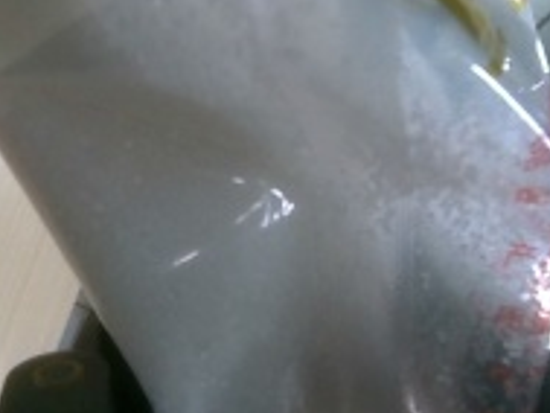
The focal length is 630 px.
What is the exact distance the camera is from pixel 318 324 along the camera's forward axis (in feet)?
0.244

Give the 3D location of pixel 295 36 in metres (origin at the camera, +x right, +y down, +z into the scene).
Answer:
(0.002, -0.018, 0.070)

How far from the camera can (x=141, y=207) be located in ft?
0.233

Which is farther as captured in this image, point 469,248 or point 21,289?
point 21,289

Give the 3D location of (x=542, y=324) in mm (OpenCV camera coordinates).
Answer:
(30, 13, 72)

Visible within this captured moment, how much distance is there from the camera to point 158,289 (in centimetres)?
7.2

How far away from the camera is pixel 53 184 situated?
7.0 cm

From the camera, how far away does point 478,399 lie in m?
0.073

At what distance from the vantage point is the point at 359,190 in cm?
7.3

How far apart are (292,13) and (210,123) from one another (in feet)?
0.049

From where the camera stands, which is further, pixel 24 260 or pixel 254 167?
pixel 24 260

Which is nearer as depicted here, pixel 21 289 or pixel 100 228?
pixel 100 228

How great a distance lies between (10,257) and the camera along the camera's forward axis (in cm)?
38.4

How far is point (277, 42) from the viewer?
0.069 meters

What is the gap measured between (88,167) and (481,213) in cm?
4.4

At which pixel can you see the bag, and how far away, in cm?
(275, 213), 7.3 cm

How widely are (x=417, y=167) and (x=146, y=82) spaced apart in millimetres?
31
